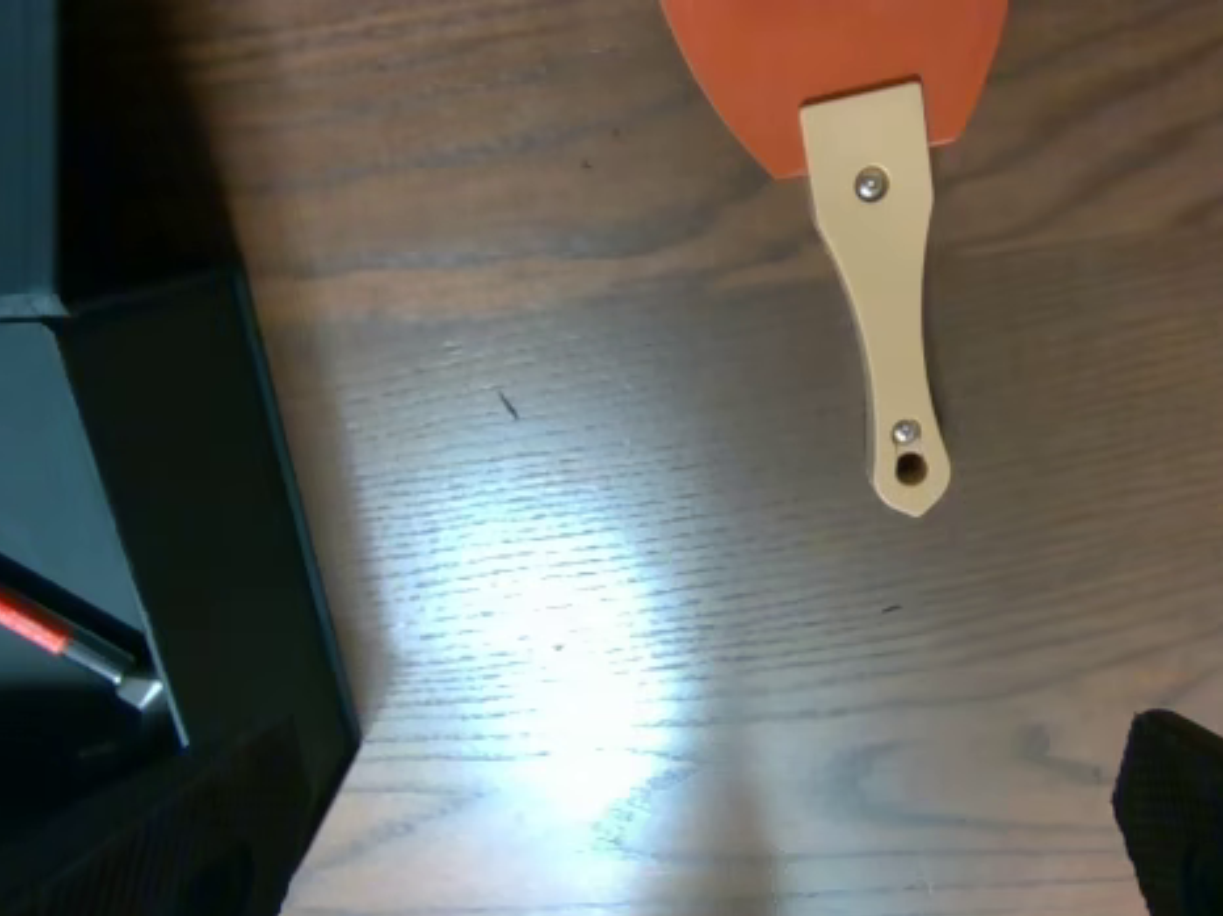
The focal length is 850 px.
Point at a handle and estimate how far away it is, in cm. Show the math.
Position in the image: (862, 129)
Opposite edges: (860, 95), (920, 516)
Size in pixels = √((920 − 860)² + (516 − 95)²) = 425 px
Real size ≈ 12.7 cm
Depth = focal length × real size / size in pixels = 850 × 12.7 / 425 = 25.4 cm
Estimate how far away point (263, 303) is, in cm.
26.3
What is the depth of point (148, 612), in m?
0.217
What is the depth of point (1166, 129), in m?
0.250
